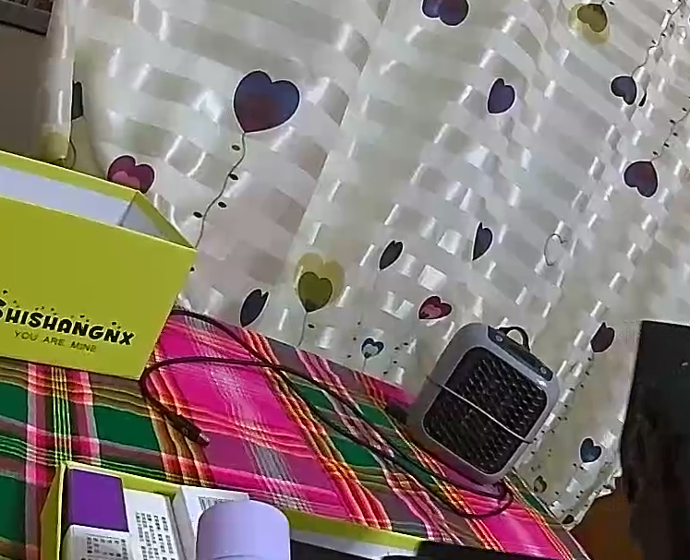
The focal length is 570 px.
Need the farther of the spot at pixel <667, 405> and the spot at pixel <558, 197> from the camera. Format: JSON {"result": "spot at pixel <558, 197>"}
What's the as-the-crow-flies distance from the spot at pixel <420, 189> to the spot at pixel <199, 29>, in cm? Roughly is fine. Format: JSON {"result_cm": 34}
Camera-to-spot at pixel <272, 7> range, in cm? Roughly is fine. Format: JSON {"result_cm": 53}
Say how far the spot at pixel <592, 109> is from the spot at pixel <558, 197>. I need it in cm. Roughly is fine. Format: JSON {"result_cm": 16}
